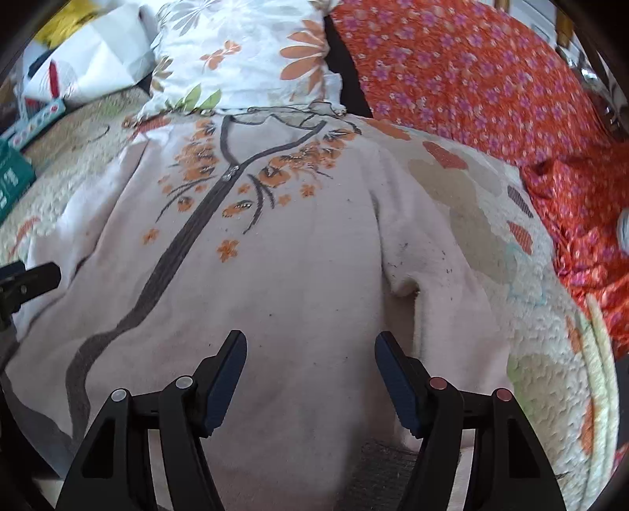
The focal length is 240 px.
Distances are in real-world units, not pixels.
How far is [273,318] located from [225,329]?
3.1 centimetres

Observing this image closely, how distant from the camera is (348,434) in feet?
0.38

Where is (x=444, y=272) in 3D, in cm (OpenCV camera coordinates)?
(9.2, 0.1, 14.8)

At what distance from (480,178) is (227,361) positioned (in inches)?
17.21

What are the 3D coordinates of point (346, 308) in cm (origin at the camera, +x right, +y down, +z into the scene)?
(2.4, 2.5, 15.6)

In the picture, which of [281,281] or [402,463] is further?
[281,281]

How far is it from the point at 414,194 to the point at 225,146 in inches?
9.73

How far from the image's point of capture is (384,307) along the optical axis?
15.7 cm

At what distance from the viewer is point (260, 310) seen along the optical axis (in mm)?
152

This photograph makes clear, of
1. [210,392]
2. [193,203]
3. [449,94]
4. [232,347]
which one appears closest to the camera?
[210,392]

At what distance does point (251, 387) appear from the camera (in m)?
0.12

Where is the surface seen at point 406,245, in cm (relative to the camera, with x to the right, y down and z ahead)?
(7.4, -1.9, 17.5)

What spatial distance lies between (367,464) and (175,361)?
12.4 centimetres

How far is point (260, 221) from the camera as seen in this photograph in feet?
0.65

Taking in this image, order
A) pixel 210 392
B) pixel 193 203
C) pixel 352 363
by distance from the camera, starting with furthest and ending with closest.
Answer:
pixel 193 203 > pixel 352 363 > pixel 210 392

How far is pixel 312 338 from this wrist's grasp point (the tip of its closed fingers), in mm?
16

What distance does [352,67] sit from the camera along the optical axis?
1.167 ft

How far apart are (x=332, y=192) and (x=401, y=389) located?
18.9 cm

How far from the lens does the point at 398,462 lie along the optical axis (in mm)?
87

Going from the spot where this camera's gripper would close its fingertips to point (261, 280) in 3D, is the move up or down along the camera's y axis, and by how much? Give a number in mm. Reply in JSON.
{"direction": "up", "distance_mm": 30}

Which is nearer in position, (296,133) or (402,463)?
(402,463)

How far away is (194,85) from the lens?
323 millimetres

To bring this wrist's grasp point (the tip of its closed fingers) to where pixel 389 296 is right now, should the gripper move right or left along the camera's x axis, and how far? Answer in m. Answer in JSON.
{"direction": "right", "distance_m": 0.054}

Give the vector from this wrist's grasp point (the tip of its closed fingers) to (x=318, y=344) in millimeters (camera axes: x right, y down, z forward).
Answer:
(4, 8, 13)

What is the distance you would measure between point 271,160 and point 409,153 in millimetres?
210

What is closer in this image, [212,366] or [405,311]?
[212,366]

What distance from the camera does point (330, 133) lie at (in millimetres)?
306
